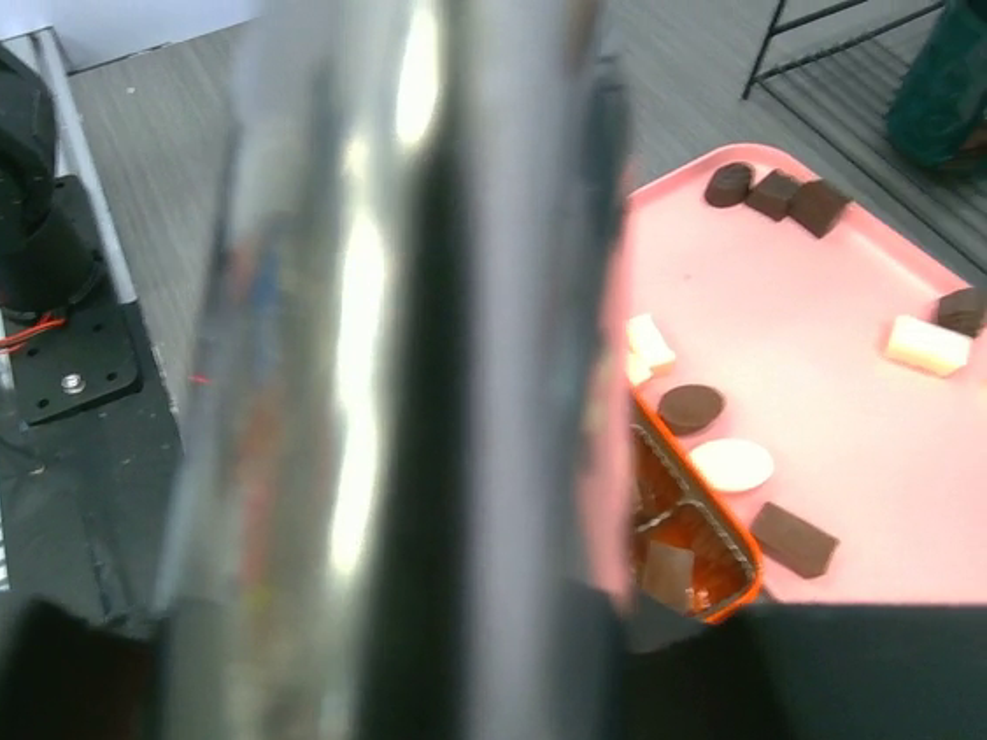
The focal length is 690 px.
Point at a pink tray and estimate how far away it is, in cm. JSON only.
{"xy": [773, 314], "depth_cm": 39.7}
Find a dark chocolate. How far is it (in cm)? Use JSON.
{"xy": [789, 539], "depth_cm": 31.7}
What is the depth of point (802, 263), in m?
0.414
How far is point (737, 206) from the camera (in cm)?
44.0
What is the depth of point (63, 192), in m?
0.485
